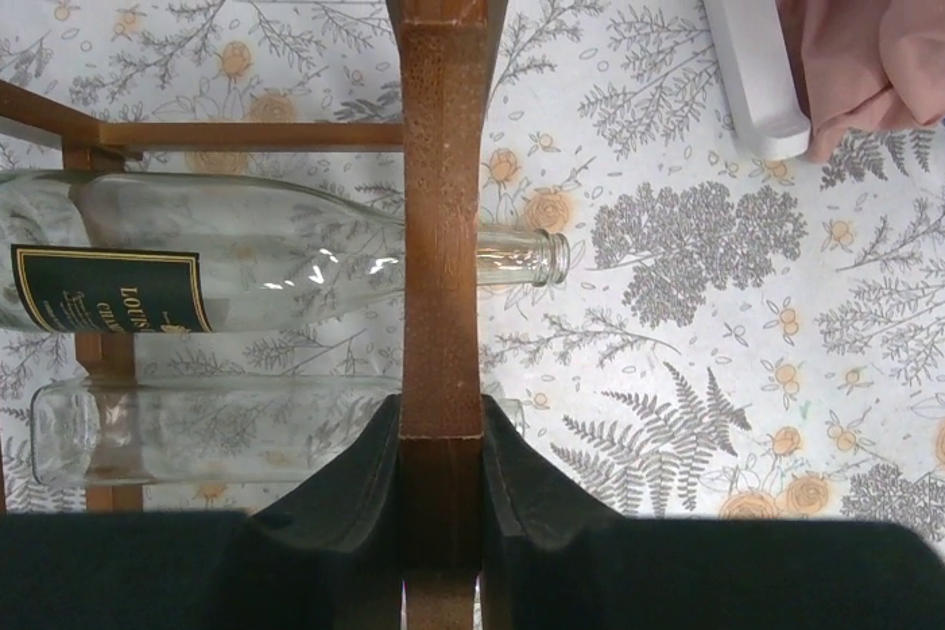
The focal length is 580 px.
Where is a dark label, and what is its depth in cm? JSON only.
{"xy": [90, 290], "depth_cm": 27.2}
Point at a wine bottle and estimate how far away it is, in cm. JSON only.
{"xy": [130, 252], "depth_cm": 27.6}
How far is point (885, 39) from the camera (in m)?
0.284
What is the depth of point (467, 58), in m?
0.103
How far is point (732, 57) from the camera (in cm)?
32.9
